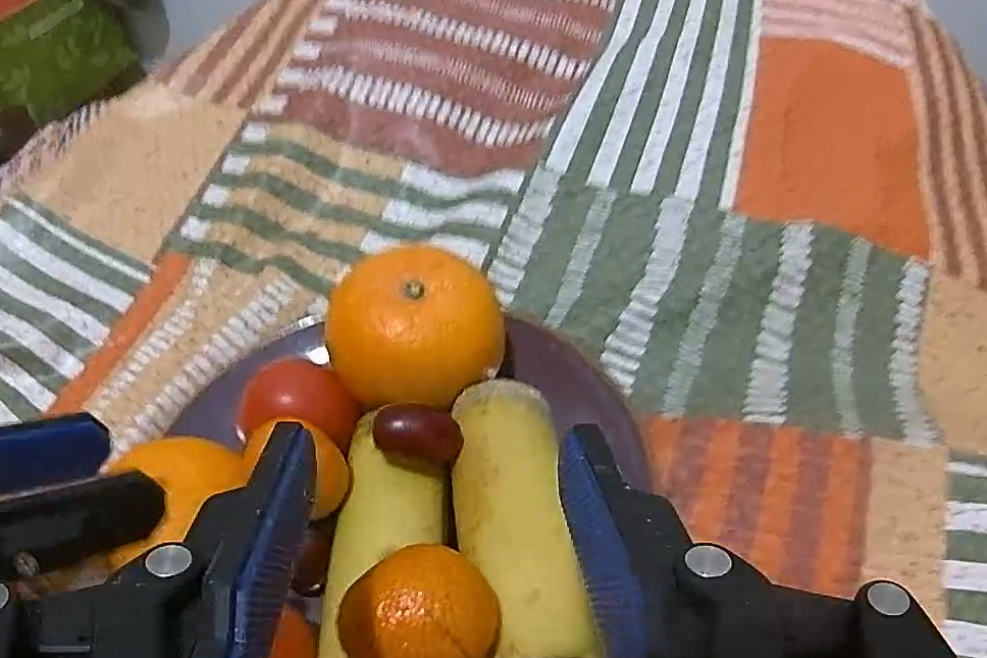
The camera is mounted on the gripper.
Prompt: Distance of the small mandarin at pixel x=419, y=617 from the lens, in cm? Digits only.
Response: 12.2

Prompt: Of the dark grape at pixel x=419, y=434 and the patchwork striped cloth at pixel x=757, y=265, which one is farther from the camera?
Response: patchwork striped cloth

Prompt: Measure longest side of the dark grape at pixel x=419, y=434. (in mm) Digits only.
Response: 28

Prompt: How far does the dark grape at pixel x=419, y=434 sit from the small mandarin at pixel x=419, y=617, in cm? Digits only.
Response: 6.9

